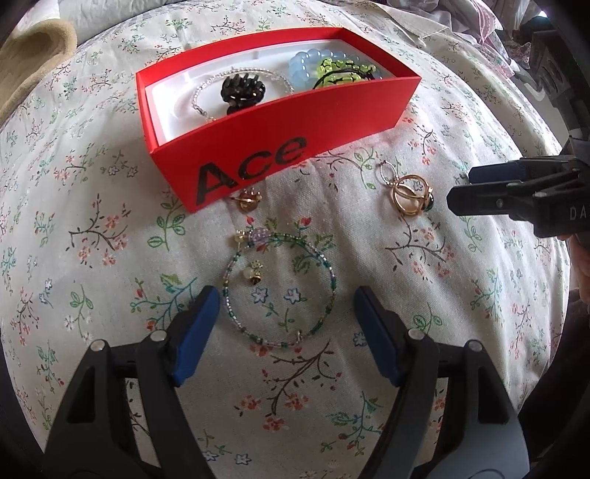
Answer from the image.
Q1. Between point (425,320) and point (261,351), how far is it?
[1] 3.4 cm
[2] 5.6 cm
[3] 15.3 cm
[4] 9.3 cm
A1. 4

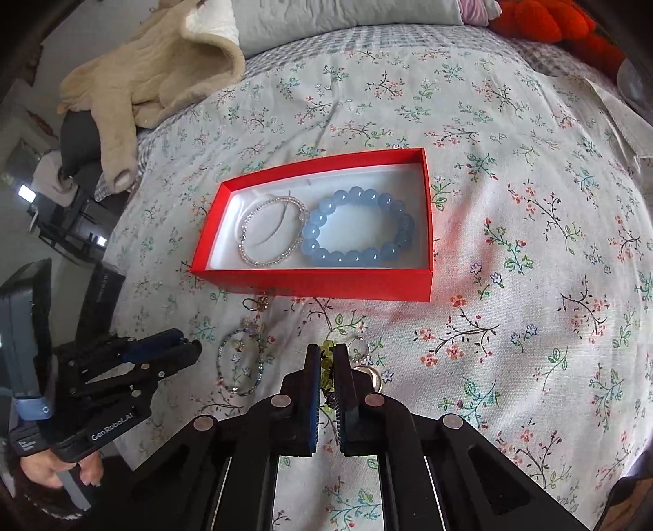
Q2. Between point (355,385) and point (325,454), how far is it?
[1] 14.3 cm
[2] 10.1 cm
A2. 2

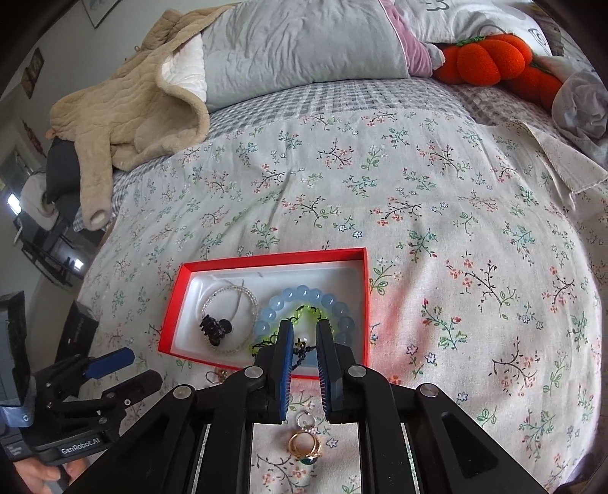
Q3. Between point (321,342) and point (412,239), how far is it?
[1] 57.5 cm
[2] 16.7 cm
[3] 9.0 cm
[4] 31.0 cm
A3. 2

